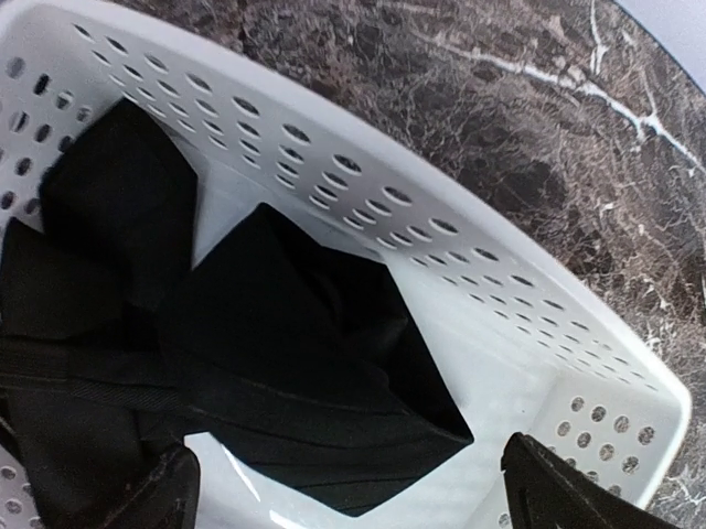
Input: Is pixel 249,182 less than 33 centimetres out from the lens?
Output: yes
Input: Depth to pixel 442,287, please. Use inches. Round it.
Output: 6 inches
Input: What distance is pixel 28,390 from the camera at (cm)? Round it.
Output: 11 centimetres
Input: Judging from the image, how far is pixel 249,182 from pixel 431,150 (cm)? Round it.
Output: 8 centimetres
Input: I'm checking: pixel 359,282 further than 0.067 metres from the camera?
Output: yes
